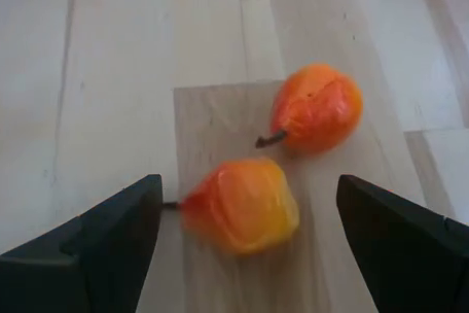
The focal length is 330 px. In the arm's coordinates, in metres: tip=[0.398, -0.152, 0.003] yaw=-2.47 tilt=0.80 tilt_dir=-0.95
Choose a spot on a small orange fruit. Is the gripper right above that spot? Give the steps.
Small orange fruit: pixel (318, 102)
Going straight down, the gripper lands at: (256, 189)
Gap right in the picture ≈ 0.019 m
Gap up in the picture ≈ 0.023 m
Picture right, in the arm's axes = (cos(yaw), sin(yaw)) = (cos(-2.47), sin(-2.47)) = (-0.783, -0.622)
Picture up, in the arm's axes = (-sin(yaw), cos(yaw)) = (0.622, -0.783)
Move = gap right × picture right + gap up × picture up = 0.019 × (-0.783, -0.622) + 0.023 × (0.622, -0.783) = (-0.001, -0.030) m
Target = tip + move = (0.398, -0.152) + (-0.001, -0.030) = (0.397, -0.182) m
Length of the move = √((-0.001)² + (-0.030)²) = 0.030 m
Lined up (within 0.02 m)? 0.030 ≥ 0.02, so no
